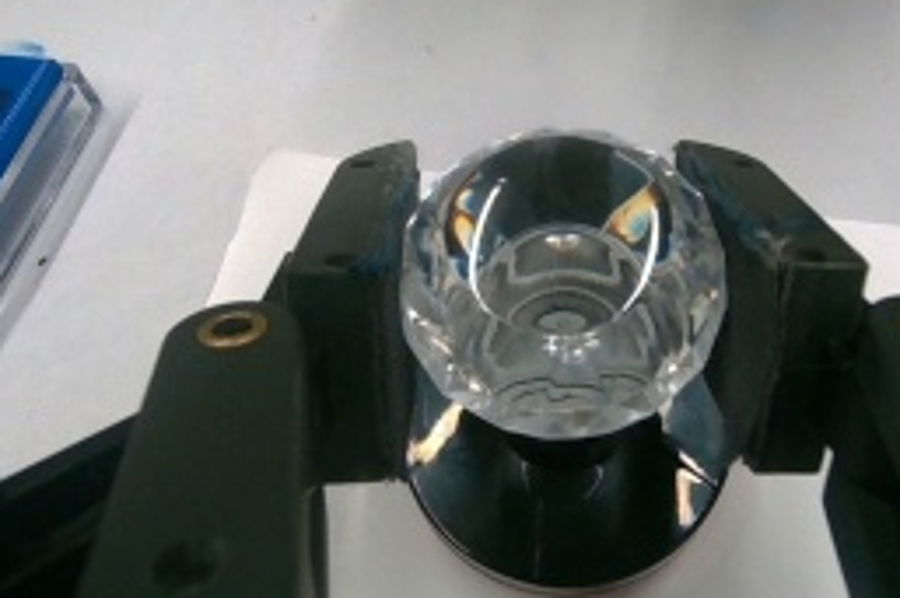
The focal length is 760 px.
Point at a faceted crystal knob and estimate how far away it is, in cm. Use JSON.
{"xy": [562, 285], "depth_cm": 8.6}
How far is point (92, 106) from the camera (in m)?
0.175
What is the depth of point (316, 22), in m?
0.190
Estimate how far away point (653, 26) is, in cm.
18.5
